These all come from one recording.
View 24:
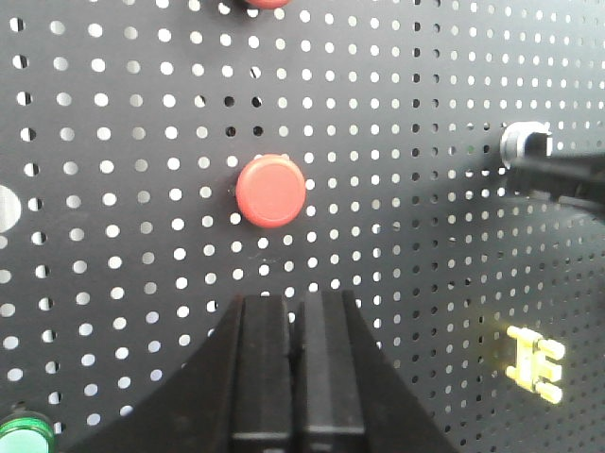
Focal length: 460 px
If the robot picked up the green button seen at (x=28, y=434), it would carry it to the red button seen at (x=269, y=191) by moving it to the right in the frame.
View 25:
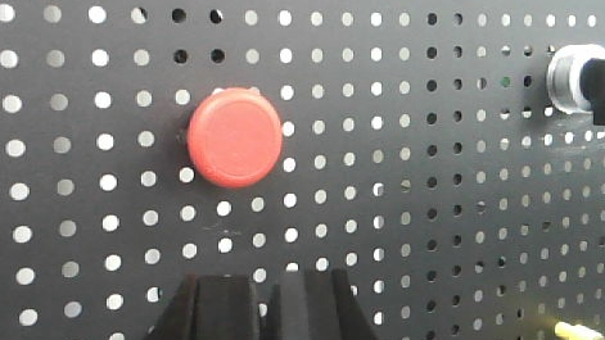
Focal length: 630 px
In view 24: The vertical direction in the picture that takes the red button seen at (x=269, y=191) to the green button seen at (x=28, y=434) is down.
